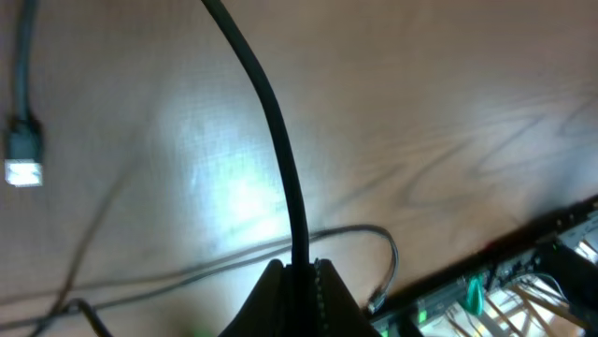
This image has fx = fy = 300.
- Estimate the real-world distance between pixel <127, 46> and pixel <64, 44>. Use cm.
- 2.8 centimeters
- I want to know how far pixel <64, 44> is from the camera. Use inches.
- 5.9 inches
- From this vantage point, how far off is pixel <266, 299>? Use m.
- 0.067 meters
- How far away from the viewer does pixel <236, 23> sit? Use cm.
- 17.6 centimeters
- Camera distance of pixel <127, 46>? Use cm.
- 16.1 centimeters
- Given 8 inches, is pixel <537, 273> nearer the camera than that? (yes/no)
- No
